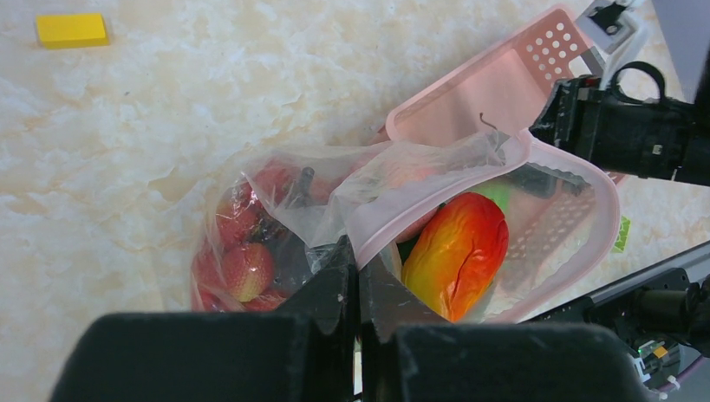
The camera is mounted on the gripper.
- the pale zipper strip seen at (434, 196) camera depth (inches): 5
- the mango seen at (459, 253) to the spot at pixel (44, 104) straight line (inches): 15
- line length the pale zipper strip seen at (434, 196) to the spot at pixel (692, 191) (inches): 26
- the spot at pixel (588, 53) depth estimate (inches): 17
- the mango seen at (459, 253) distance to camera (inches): 9
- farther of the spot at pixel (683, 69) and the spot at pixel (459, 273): spot at pixel (683, 69)
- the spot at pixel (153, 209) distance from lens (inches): 13
